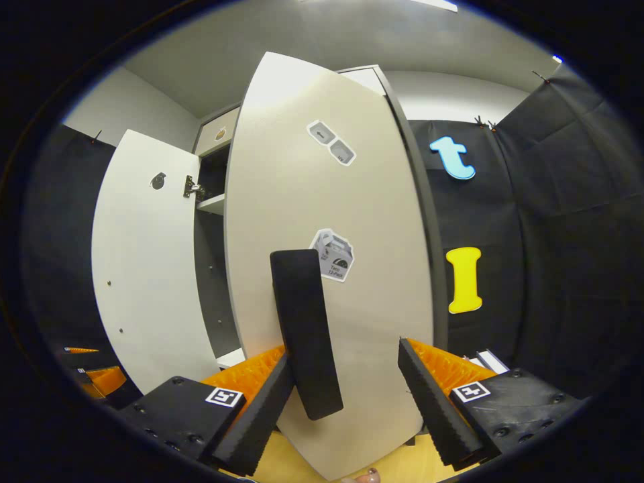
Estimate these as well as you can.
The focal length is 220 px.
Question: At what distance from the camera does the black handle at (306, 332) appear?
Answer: 11.9 cm.

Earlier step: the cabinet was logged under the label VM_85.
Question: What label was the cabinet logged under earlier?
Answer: The cabinet was logged under the label VM_85.

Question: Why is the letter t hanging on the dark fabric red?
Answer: It isn't red; it's blue.

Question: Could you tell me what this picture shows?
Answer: A two-fingered gripper is in front of a pale cabinet door with a black handle and stickers, with another door standing open on the left and letter shapes hanging on dark fabric to the right.

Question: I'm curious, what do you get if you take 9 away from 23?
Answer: 14

